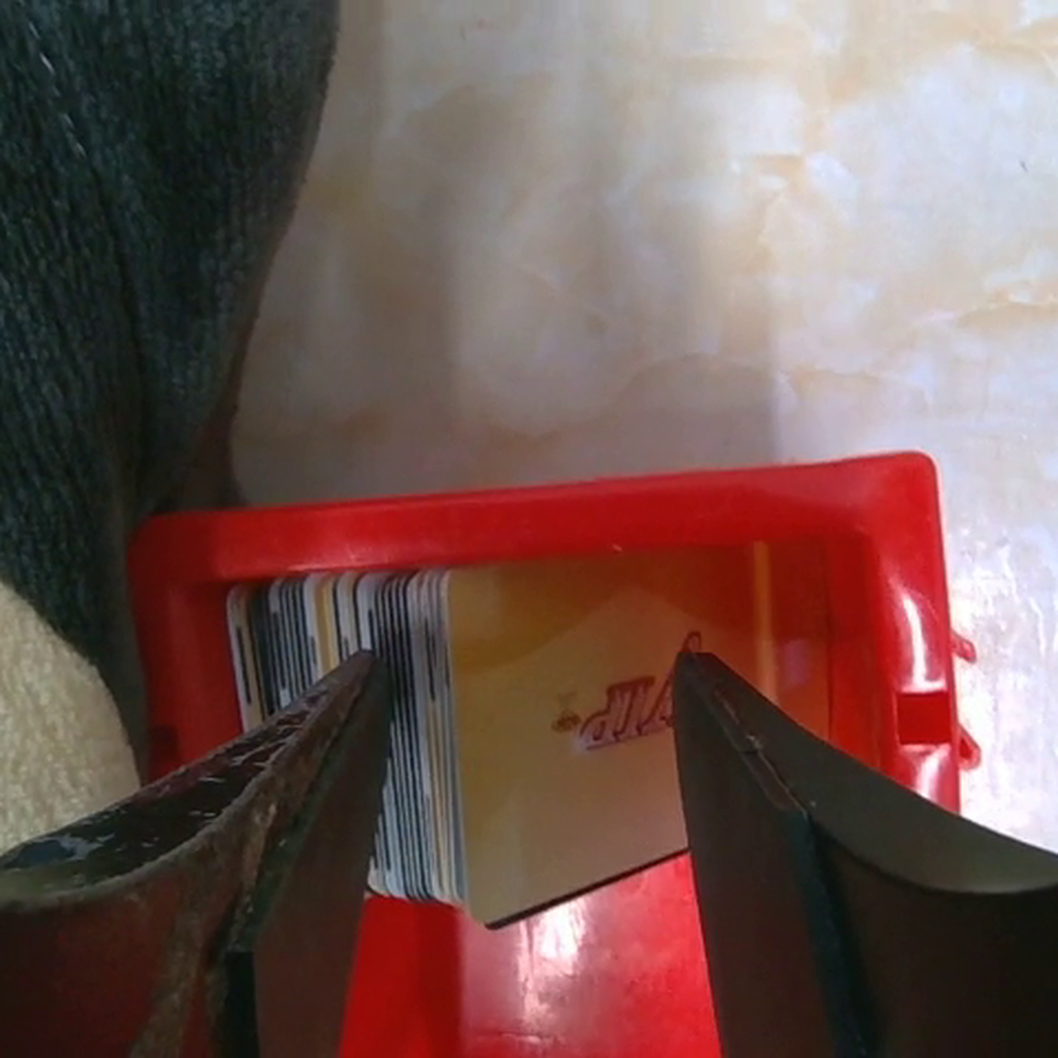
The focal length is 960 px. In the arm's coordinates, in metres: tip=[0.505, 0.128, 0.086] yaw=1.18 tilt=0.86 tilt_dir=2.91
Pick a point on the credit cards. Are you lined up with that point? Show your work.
Credit cards: at (430, 728)
Where the gripper would land if it went straight down: (535, 666)
Error right in the image: about -0.014 m
Error up in the image: about -0.008 m
Image right, in the arm's axes = (cos(yaw), sin(yaw)) = (cos(1.18), sin(1.18)) = (0.381, 0.925)
Image up, in the arm's axes = (-sin(yaw), cos(yaw)) = (-0.925, 0.381)
Move = error right * image right + error up * image up = -0.014 * (0.381, 0.925) + (-0.008) * (-0.925, 0.381) = (0.002, -0.016) m
New position = tip + move = (0.505, 0.128) + (0.002, -0.016) = (0.507, 0.112) m
Distance to move = sqrt(0.002^2 + (-0.016)^2) = 0.016 m
Lined up (within 0.02 m)? 0.016 < 0.02, so yes
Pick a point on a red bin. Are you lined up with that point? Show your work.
Red bin: at (858, 497)
Where the gripper would land if it went straight down: (535, 666)
Error right in the image: about 0.046 m
Error up in the image: about 0.027 m
Image right, in the arm's axes = (cos(yaw), sin(yaw)) = (cos(1.18), sin(1.18)) = (0.381, 0.925)
Image up, in the arm's axes = (-sin(yaw), cos(yaw)) = (-0.925, 0.381)
Move = error right * image right + error up * image up = 0.046 * (0.381, 0.925) + 0.027 * (-0.925, 0.381) = (-0.007, 0.053) m
New position = tip + move = (0.505, 0.128) + (-0.007, 0.053) = (0.498, 0.181) m
Distance to move = sqrt((-0.007)^2 + 0.053^2) = 0.053 m
Lined up (within 0.02 m)? 0.053 >= 0.02, so no
